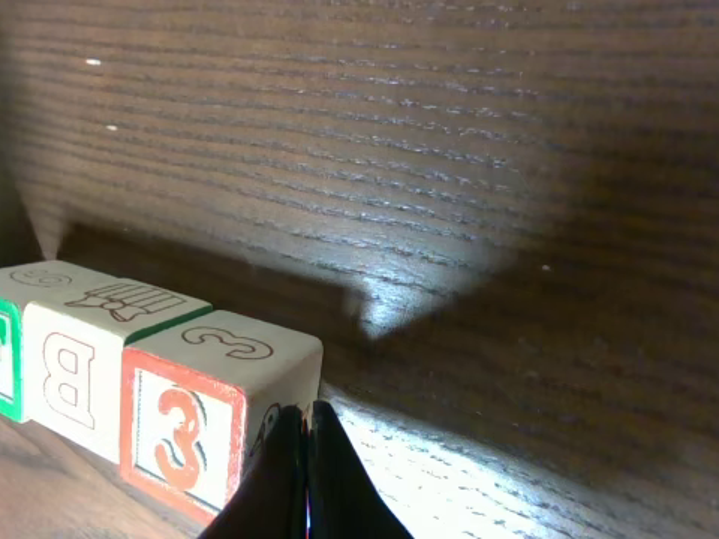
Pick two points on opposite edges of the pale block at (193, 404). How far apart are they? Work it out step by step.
Physical size ~ 4.2 cm
Opposite edges: (127, 482), (265, 321)
Apparent size = sqrt((265 - 127)**2 + (482 - 321)**2) = 212 px
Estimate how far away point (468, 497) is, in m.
0.097
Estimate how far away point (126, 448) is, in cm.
9.4
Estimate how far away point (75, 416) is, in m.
0.101
